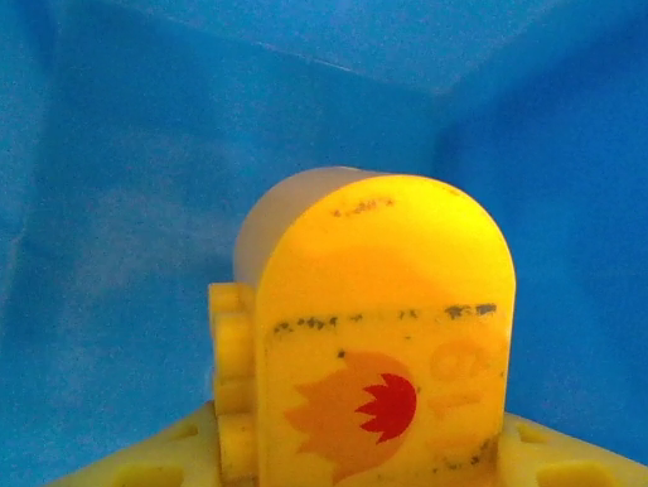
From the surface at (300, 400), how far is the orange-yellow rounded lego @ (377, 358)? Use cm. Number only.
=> 1.2
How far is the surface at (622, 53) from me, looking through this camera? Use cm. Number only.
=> 11.6
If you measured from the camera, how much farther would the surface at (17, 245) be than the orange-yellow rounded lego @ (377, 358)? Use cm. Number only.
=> 6.7
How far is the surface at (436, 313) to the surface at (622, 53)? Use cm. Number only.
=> 9.0
